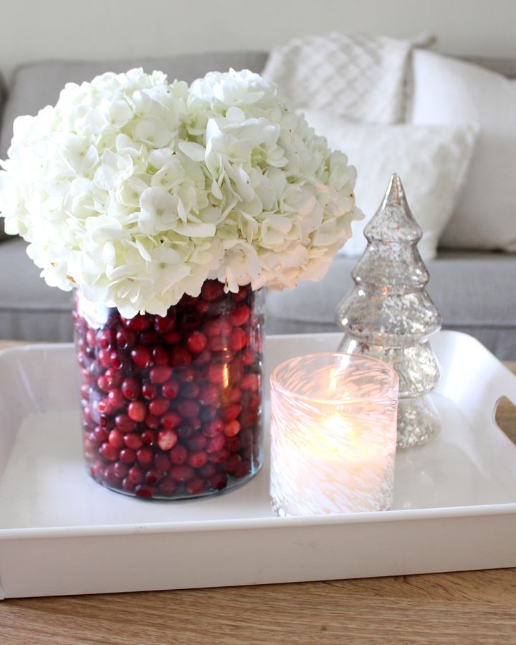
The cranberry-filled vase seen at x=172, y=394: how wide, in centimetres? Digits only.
15.1

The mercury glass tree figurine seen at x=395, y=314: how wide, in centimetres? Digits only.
8.8

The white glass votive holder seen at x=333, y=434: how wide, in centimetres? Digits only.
9.5

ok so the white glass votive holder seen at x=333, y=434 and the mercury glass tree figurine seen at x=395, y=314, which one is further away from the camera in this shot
mercury glass tree figurine

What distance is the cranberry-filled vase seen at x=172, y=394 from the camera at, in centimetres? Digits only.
88.6

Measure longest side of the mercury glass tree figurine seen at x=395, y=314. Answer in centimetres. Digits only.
24.0

